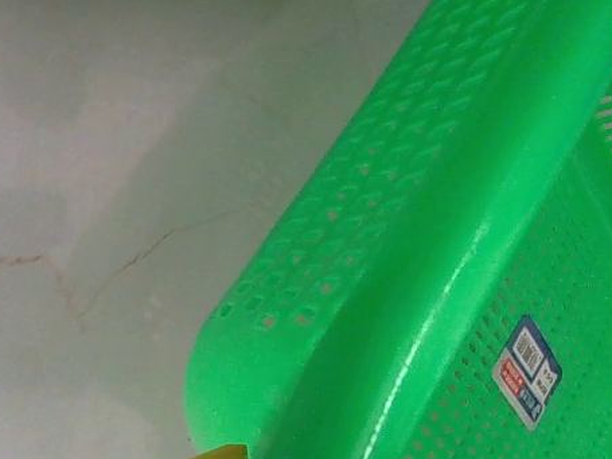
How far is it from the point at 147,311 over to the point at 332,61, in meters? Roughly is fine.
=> 0.13 m.
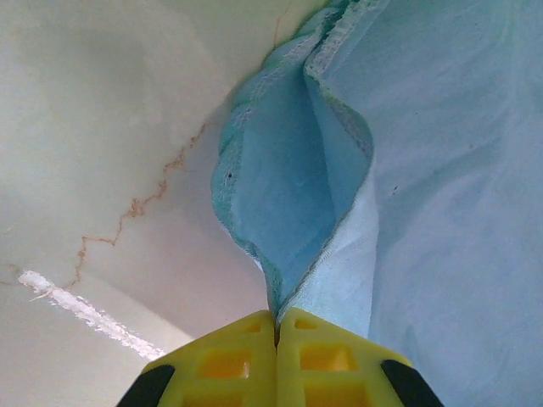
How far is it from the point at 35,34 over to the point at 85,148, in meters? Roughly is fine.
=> 0.03 m.
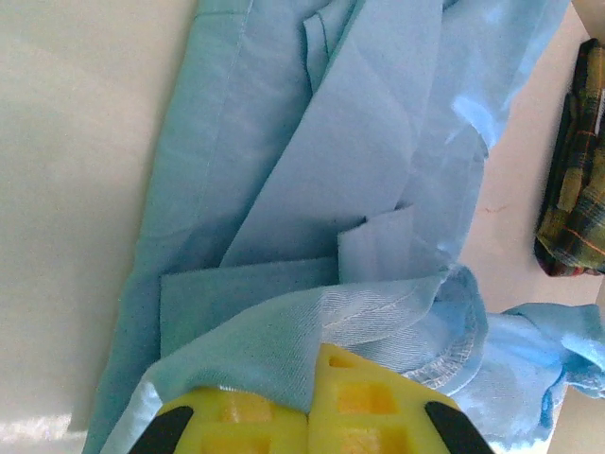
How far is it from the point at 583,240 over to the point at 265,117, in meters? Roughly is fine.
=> 0.38 m.
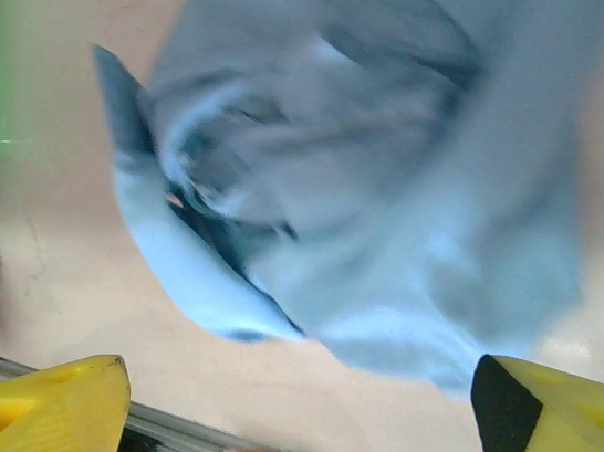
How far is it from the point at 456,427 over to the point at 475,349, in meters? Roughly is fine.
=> 0.12 m.
